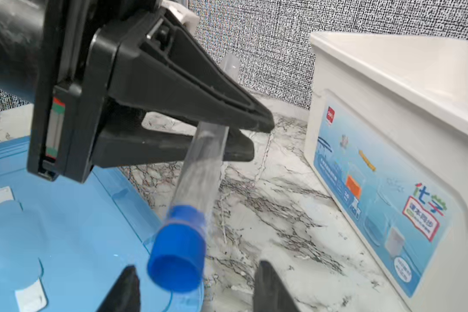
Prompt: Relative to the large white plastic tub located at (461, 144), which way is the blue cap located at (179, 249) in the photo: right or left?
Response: left

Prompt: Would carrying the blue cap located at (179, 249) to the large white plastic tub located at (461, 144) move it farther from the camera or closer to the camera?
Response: farther

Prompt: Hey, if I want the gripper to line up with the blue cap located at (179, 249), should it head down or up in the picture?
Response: up

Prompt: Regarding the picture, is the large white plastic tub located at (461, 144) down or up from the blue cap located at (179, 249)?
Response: up

